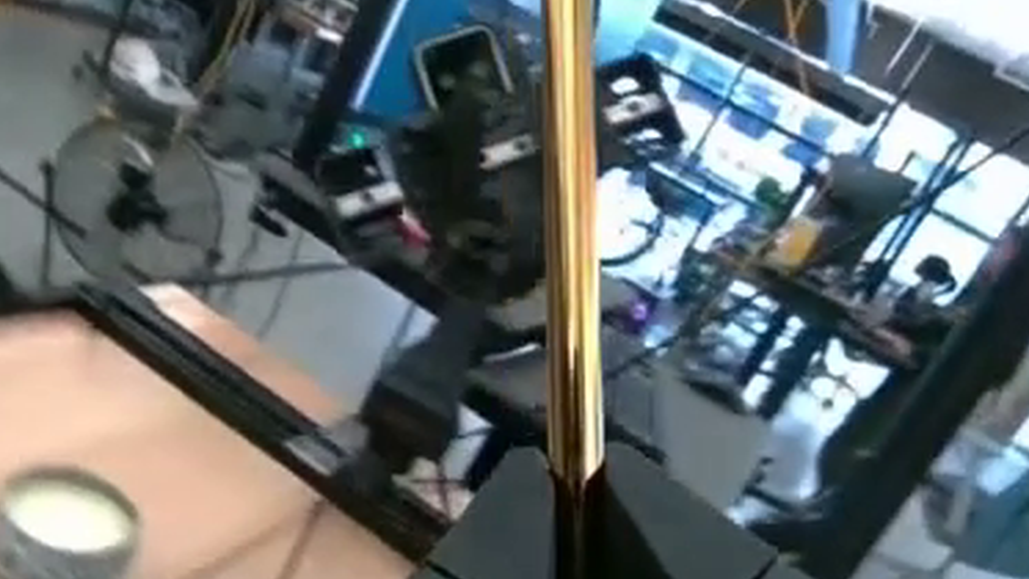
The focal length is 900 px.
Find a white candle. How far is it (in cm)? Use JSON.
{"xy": [67, 516], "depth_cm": 39.7}
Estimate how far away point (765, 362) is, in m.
3.764
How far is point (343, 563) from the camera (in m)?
0.763
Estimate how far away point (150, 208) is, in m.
2.712
